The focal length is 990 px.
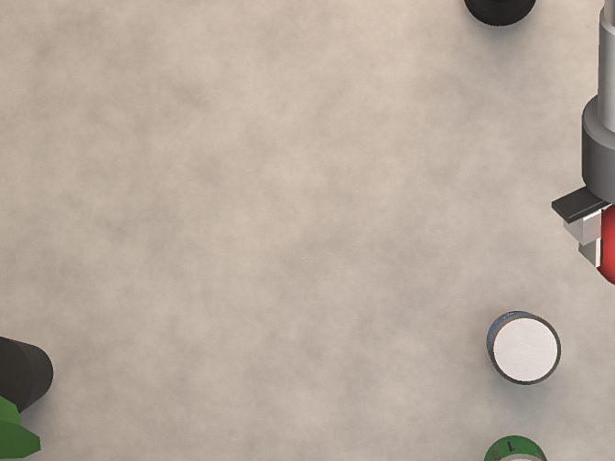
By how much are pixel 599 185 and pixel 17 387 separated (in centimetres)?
66.6

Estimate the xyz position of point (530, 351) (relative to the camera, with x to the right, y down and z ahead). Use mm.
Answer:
(206, 112, 914)

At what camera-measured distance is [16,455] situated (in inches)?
33.16

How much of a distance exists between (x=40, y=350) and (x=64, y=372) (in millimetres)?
36

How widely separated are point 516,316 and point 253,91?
38.7 cm

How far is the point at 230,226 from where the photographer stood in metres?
1.090

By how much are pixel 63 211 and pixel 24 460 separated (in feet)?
0.917

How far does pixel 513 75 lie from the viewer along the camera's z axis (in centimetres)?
105.1

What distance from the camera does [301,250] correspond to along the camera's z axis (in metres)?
1.076

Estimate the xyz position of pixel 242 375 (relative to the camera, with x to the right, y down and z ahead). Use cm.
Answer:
(-7.1, 15.7, 107.8)

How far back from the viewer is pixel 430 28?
1067 mm

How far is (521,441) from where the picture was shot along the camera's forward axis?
98.8 cm

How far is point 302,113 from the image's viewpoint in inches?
42.68

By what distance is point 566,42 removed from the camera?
104.4 centimetres
